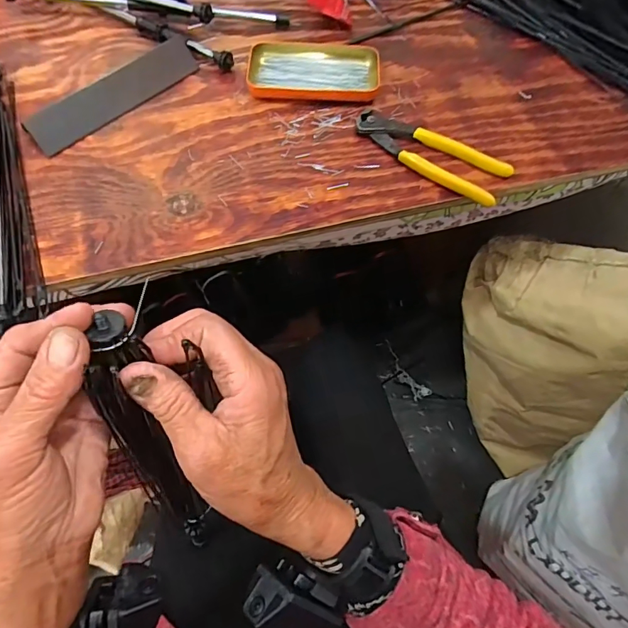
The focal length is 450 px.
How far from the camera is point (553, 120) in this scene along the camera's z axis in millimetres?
515

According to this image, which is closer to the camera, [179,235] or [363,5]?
[179,235]

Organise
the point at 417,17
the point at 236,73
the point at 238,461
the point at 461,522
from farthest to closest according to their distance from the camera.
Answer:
the point at 461,522 → the point at 417,17 → the point at 236,73 → the point at 238,461

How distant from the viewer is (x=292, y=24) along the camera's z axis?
0.571m

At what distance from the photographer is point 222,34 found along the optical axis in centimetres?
55.4

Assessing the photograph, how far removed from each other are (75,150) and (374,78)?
13.31 inches

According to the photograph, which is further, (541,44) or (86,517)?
(541,44)

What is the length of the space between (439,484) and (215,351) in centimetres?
99.9

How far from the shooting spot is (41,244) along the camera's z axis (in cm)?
41.6

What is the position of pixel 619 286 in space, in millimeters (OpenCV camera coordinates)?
(423, -39, 622)

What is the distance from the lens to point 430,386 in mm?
1169

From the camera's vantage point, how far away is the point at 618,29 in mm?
577

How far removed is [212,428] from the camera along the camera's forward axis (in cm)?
23.0

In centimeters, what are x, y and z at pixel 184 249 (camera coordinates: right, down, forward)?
(-12.0, -6.0, 41.4)

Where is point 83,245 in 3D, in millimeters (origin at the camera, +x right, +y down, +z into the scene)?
(-213, -63, 416)

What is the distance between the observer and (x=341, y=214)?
44.1cm

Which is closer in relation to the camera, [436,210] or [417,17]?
[436,210]

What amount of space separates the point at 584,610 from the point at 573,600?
0.062 feet

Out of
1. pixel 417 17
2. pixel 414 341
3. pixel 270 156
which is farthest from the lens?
pixel 414 341

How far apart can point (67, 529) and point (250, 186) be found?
333mm

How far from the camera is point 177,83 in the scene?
1.690ft

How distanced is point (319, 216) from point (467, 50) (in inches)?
12.72

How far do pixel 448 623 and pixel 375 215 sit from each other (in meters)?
0.337
